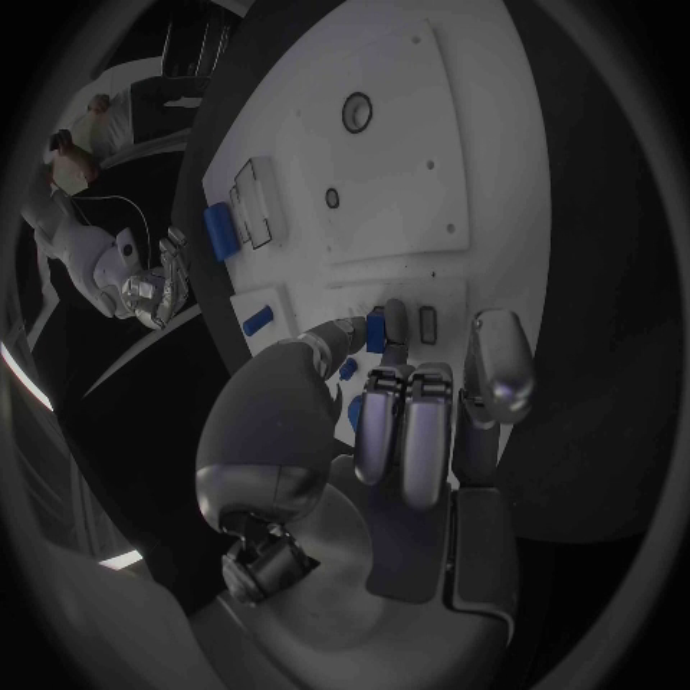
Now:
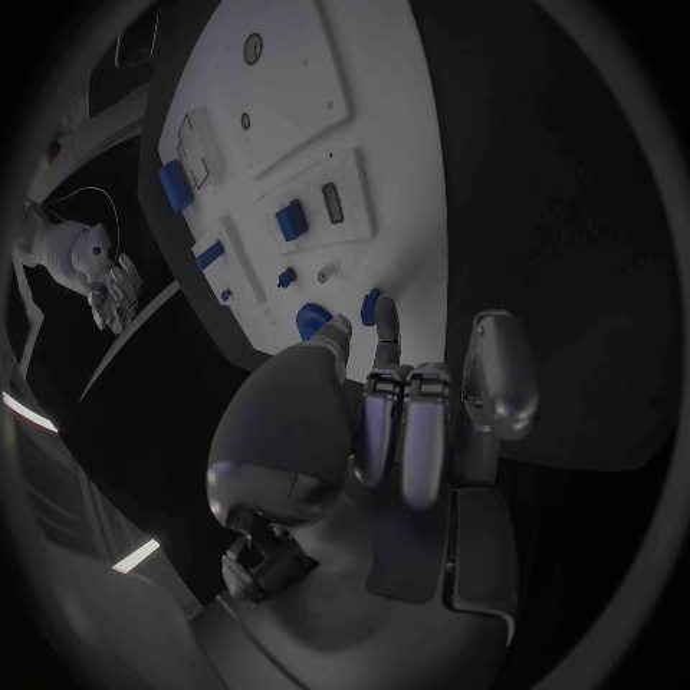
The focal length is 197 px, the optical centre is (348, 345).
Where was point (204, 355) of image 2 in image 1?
[216, 386]
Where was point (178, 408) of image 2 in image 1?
[184, 434]
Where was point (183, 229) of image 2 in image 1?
[222, 275]
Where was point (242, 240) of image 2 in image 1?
[296, 314]
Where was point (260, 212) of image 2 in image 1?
[333, 301]
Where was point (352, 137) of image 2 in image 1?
[462, 265]
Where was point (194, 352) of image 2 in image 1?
[207, 381]
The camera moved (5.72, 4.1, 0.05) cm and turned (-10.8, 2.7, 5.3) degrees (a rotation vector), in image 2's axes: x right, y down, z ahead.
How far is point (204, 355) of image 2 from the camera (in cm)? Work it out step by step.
In image 1: (216, 386)
Lens distortion: too large to triangulate
Depth ≈ 132.0 cm
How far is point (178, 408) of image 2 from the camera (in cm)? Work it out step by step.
In image 1: (184, 434)
Lens distortion: too large to triangulate
Depth ≈ 108.4 cm
